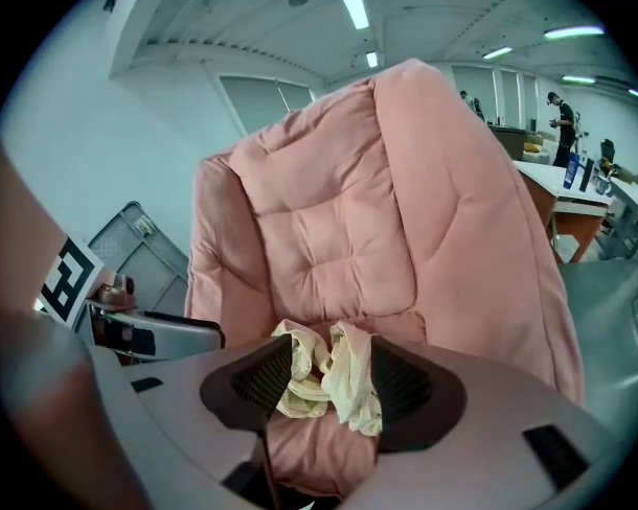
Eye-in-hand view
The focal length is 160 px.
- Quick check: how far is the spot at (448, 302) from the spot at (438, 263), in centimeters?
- 6 cm
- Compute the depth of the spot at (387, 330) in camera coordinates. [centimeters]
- 30 cm
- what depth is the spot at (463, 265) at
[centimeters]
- 17 cm
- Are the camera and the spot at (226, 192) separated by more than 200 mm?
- yes
